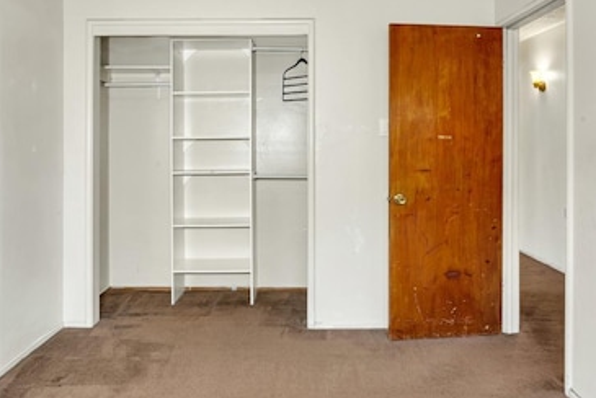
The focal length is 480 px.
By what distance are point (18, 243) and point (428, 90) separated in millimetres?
2623

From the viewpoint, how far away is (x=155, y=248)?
13.6ft

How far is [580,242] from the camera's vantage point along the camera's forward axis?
2.37m

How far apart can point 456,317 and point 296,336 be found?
1.04 m

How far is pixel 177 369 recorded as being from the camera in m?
2.74

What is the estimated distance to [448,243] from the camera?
3.17 metres

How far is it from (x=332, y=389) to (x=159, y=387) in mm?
884

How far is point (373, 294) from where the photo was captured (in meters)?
3.36

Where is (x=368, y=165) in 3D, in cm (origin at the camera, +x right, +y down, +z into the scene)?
(47, -23, 328)

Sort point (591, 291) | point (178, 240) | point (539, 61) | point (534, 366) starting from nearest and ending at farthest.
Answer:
1. point (591, 291)
2. point (534, 366)
3. point (178, 240)
4. point (539, 61)

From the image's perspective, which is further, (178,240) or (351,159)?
(178,240)

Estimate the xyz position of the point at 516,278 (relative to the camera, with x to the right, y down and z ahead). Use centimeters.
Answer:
(145, 51, 330)

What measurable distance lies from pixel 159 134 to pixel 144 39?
2.64ft

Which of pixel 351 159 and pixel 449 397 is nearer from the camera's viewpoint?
pixel 449 397

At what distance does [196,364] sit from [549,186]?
3.98 metres

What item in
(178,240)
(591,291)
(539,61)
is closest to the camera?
(591,291)

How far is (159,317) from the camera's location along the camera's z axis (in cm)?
354

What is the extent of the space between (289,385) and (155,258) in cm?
201

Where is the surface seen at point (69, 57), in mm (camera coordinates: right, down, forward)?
(-1565, -969, 3176)

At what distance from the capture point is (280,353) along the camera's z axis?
297cm

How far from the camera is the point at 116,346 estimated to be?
9.89 ft

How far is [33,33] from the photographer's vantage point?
2.78 meters

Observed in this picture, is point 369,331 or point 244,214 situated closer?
point 369,331
